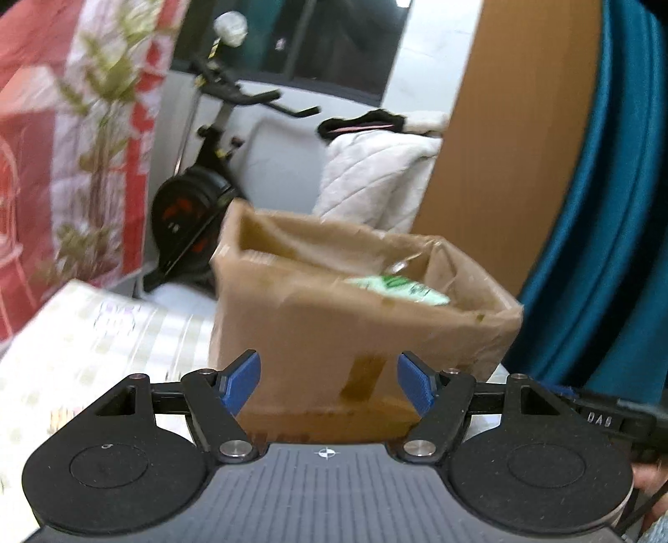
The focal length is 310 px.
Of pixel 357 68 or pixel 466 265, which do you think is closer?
pixel 466 265

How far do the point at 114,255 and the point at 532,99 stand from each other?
1.314 meters

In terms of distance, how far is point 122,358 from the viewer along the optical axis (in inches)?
14.00

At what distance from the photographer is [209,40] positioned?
122.1 centimetres

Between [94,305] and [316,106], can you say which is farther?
[316,106]

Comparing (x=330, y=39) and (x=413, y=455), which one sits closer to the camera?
(x=413, y=455)

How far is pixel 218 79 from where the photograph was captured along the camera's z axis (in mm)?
1004

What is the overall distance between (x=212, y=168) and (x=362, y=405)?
1.158 metres

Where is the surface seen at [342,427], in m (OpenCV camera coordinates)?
(0.011, 0.145, 0.298)

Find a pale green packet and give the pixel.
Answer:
(397, 288)

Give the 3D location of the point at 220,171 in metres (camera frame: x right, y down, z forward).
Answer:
(-0.444, -0.449, 1.139)

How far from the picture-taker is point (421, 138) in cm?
81.2

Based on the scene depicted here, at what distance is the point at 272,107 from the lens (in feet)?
3.977

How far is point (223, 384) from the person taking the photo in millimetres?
98

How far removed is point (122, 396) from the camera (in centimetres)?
7.6

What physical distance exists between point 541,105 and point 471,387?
72.6 centimetres

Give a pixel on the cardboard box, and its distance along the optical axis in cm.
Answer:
[334, 318], 22.4 cm

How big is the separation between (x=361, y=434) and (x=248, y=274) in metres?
0.219

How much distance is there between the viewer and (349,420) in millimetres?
293
